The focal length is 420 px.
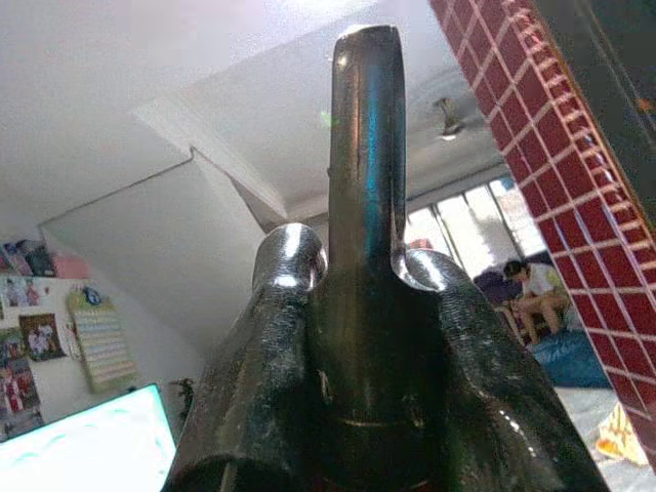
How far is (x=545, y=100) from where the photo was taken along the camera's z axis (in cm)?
44.8

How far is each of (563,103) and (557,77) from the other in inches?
1.07

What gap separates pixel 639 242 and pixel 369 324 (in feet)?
1.467

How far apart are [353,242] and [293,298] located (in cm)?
1.3

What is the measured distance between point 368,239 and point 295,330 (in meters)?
0.017

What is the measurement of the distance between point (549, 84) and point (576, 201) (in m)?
0.130

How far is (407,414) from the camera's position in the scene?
2.41 inches

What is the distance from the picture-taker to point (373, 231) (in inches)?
2.48

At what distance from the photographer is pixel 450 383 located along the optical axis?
5.8cm

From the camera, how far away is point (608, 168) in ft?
1.331

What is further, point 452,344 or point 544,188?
point 544,188

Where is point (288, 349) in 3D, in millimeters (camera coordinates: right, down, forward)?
(-6, 15, 59)

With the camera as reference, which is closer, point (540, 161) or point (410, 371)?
point (410, 371)

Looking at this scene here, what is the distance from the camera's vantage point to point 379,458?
0.061m

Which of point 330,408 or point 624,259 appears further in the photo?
point 624,259

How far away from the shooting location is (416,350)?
0.202 feet

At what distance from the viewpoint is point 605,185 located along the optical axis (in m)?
0.414

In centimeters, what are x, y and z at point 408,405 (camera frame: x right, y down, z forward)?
(1.1, 2.4, 6.1)

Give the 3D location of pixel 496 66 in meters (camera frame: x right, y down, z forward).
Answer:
(0.203, -0.220, 0.510)

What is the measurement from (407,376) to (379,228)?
0.022 m

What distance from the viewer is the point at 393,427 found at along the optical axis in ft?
0.200
